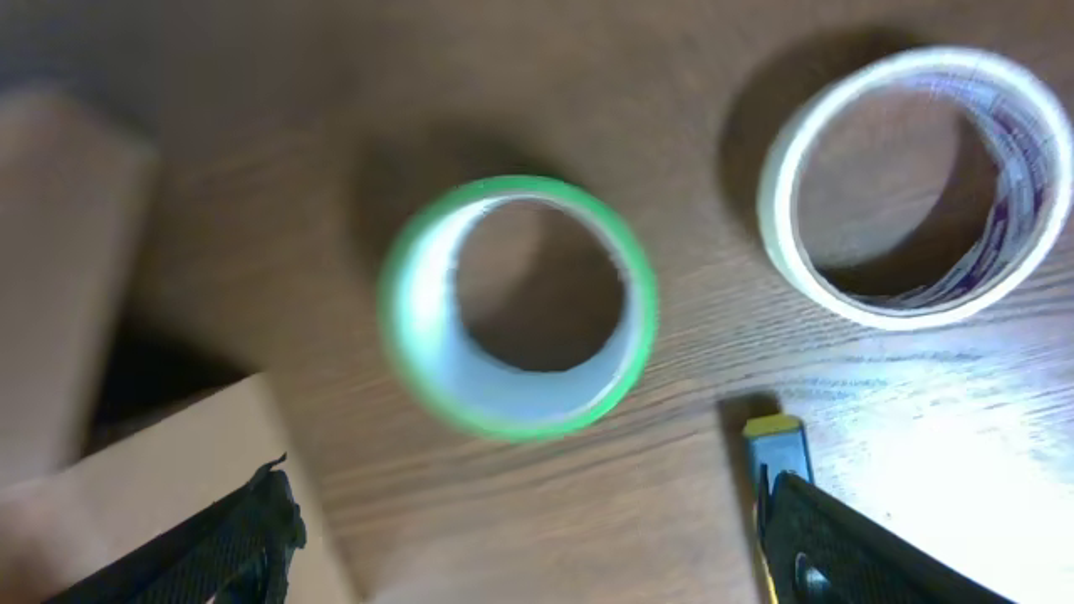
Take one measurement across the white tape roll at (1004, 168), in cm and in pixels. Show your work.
Actual size ≈ 9.4 cm
Edge pixels: (859, 70), (979, 309)
Apparent size = √((979 - 859)² + (309 - 70)²) = 267 px
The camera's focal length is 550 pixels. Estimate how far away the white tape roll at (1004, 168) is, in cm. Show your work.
Distance from the camera = focal length · actual size / apparent size = 550 · 9.4 / 267 = 19.4 cm
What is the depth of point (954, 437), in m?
0.223
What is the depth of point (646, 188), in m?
0.221
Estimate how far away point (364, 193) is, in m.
0.237
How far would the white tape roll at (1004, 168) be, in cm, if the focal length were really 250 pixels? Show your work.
Distance from the camera = focal length · actual size / apparent size = 250 · 9.4 / 267 = 8.8 cm
